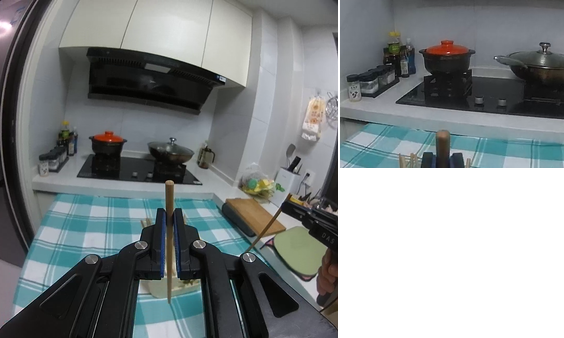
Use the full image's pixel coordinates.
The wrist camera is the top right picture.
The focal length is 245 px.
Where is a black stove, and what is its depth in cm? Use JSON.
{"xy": [493, 98], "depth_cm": 98.8}
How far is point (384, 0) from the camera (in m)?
1.260
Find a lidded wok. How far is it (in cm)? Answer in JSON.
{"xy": [541, 64], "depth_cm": 85.6}
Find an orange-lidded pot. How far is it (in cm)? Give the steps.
Location: (447, 58)
Edge pixels: (423, 58), (470, 56)
Size in pixels = sqrt((470 - 423)^2 + (58 - 56)^2) = 47 px
Actual size: about 20.6 cm
Depth = focal length * actual size / size in pixels = 245 * 20.6 / 47 = 107.4 cm
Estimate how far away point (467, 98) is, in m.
1.000
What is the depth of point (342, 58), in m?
0.990
